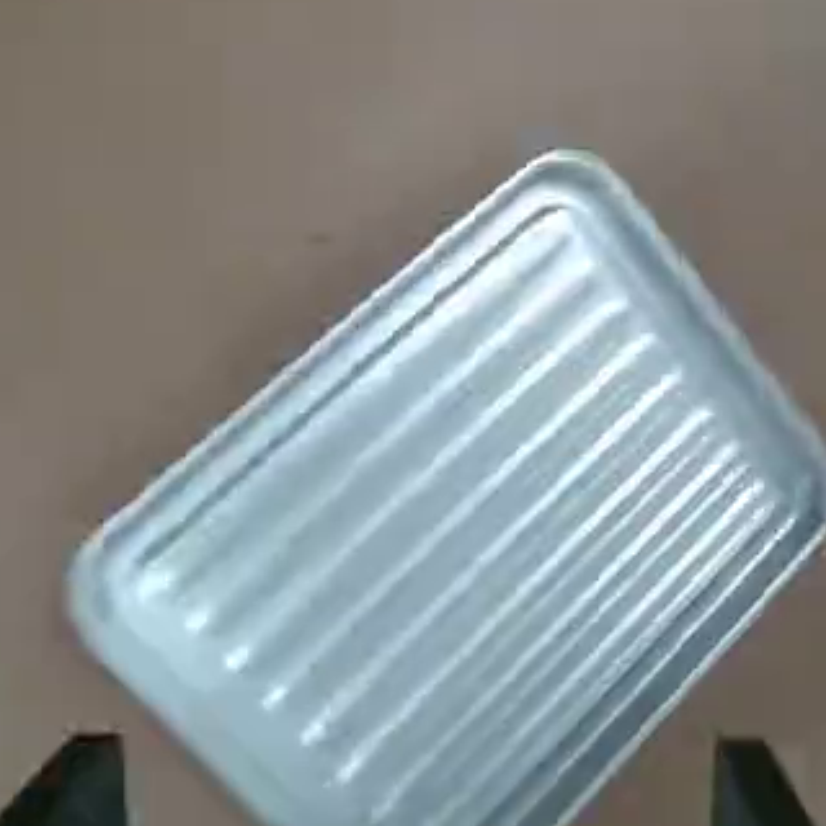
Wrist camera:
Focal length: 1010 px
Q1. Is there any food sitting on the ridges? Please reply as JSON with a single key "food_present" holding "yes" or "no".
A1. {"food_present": "no"}

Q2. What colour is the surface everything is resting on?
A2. Brownish grey

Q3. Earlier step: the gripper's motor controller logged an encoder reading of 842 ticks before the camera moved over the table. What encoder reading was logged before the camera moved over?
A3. 842 ticks

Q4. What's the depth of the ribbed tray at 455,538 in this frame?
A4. 38.5cm

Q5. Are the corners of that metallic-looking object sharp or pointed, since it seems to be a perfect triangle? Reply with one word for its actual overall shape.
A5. Rectangular

